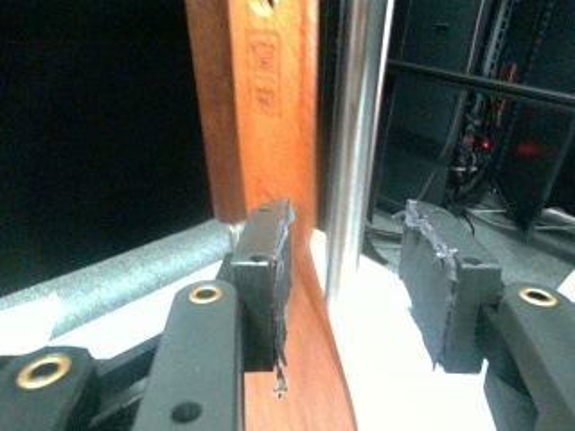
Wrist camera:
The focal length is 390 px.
**What's the z-distance of the spot at (189, 121) from the camera? (in m) A rough figure will do.**
1.4 meters.

**Length of the straight line joining the spot at (412, 144) and the spot at (189, 121)? (in m) A rough figure will do.**
0.9 meters.

**How much extra depth does the spot at (410, 38) have over the spot at (347, 187)? (in m) A rough figure will do.**
1.4 meters.

**What's the camera depth reading for the spot at (123, 241)? (in m) A rough figure will do.**
1.4 meters.

**what is distance of the spot at (451, 26) to the camera
(in m) A rough figure will do.**
1.3 meters.

